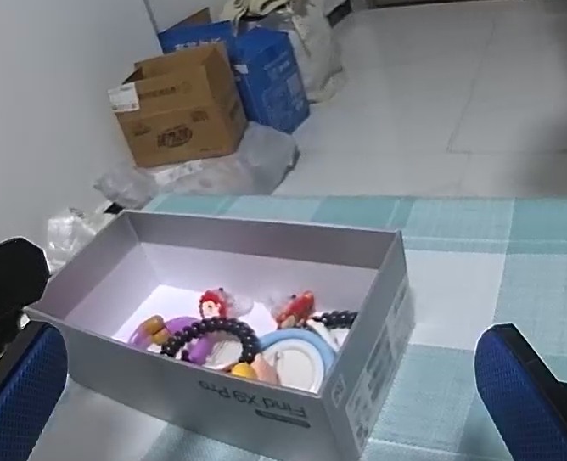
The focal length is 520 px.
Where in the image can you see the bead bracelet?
[211, 334]

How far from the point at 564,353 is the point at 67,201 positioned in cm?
112.6

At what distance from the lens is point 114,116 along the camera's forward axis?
48.61 inches

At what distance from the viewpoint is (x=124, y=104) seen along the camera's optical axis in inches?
44.62

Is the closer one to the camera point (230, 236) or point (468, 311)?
point (468, 311)

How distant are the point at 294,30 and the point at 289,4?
0.250 feet

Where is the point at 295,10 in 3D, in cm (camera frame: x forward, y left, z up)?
(141.8, -3.8, 63.2)

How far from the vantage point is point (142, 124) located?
1.160 meters

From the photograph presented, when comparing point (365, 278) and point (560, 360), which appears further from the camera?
point (365, 278)

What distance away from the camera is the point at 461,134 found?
1236mm

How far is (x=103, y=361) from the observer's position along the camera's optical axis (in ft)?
0.786

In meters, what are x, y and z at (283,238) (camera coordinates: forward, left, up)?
(0.270, 0.000, -0.004)

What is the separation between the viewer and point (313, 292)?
0.927 feet

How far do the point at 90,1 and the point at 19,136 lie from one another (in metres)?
0.383

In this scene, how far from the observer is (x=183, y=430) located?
24.6cm

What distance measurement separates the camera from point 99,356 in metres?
0.237

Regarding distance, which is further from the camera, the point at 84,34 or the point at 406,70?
the point at 406,70

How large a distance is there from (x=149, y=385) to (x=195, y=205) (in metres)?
0.223
